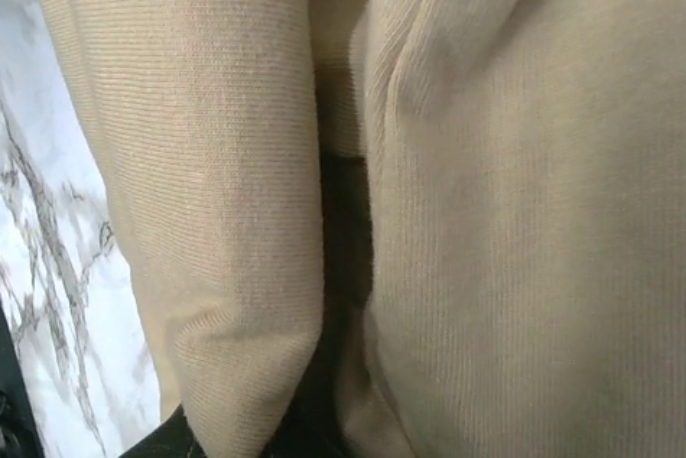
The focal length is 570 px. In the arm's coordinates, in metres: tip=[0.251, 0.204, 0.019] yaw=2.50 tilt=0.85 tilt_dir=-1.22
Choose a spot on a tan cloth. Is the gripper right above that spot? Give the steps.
Tan cloth: at (530, 109)
Spot straight below the gripper: (250, 381)
Gap right in the image ≈ 0.060 m
Gap up in the image ≈ 0.073 m
Image right, in the arm's axes = (cos(yaw), sin(yaw)) = (cos(2.50), sin(2.50)) = (-0.801, 0.598)
Image up, in the arm's axes = (-sin(yaw), cos(yaw)) = (-0.598, -0.801)
Move = gap right * image right + gap up * image up = 0.060 * (-0.801, 0.598) + 0.073 * (-0.598, -0.801) = (-0.092, -0.023) m
Target = tip + move = (0.251, 0.204) + (-0.092, -0.023) = (0.159, 0.181) m
Distance to move = sqrt((-0.092)^2 + (-0.023)^2) = 0.095 m
Lined up (within 0.02 m)? 0.095 >= 0.02, so no
